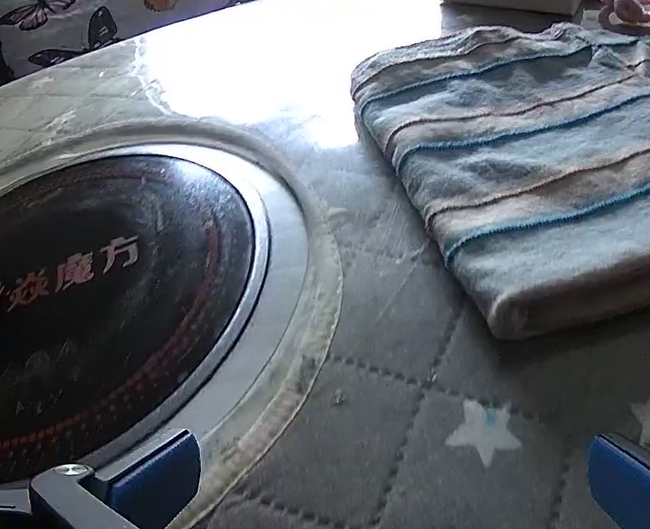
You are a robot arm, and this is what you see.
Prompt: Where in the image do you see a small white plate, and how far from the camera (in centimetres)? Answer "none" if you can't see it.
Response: none

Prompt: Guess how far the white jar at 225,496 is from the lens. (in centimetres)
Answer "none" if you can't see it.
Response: none

Prompt: please estimate depth for the round black induction plate at 67,304
(in centimetres)
Answer "none" if you can't see it.
Response: 26.9

